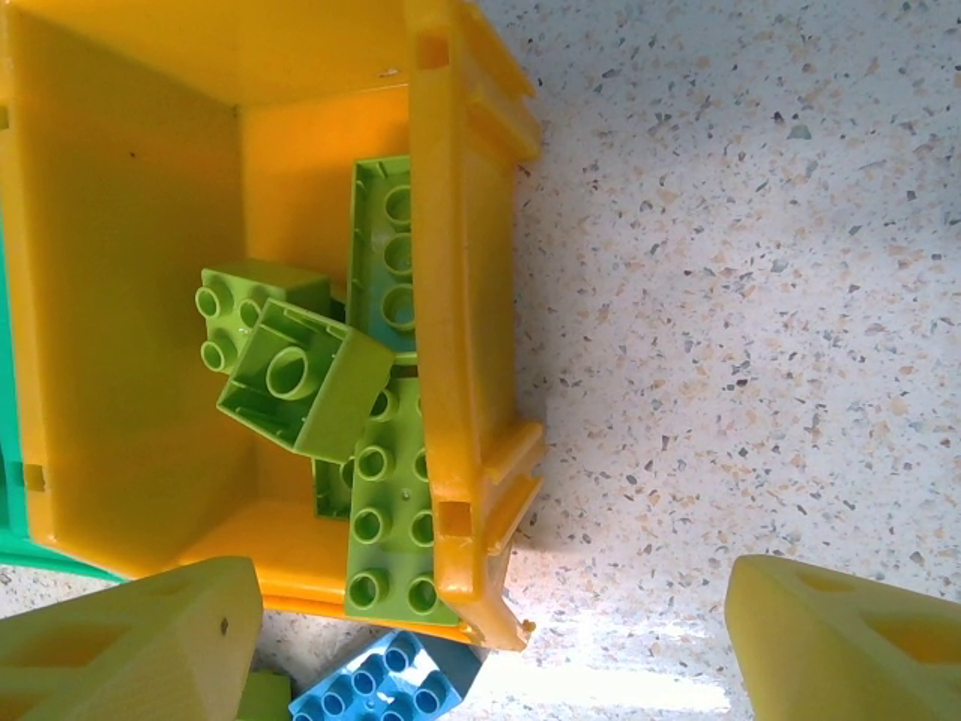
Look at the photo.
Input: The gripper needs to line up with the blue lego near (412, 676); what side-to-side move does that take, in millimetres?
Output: left by 25 millimetres
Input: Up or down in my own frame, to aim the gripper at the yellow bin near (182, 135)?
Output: up
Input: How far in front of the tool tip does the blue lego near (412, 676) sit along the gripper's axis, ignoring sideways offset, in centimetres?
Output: about 5.9 centimetres
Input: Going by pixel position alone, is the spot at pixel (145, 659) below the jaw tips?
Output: yes
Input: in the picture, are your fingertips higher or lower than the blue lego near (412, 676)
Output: higher
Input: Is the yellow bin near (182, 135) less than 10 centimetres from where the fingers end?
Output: no
